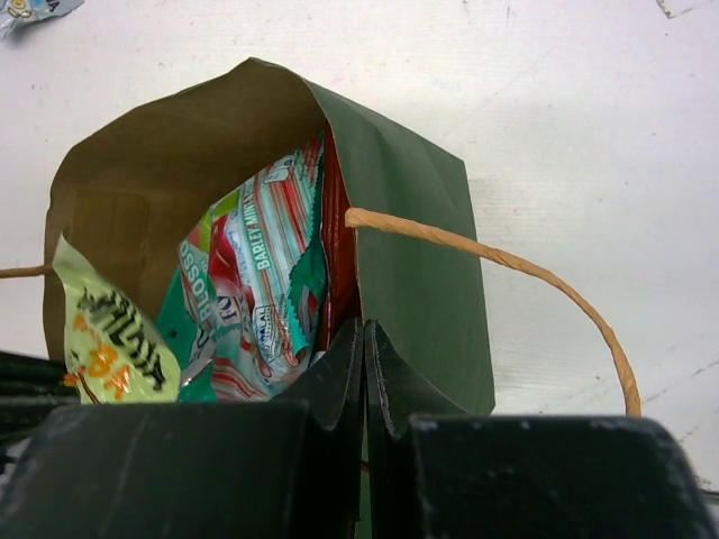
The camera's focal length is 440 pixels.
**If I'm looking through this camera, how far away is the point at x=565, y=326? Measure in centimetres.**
40.0 centimetres

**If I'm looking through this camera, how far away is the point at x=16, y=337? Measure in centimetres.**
49.4 centimetres

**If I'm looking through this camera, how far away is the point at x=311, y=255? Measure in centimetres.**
17.6 centimetres

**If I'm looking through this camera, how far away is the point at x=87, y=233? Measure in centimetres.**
22.6 centimetres

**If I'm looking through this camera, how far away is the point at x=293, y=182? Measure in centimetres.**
18.9 centimetres

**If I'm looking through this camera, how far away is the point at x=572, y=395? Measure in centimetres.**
39.9 centimetres

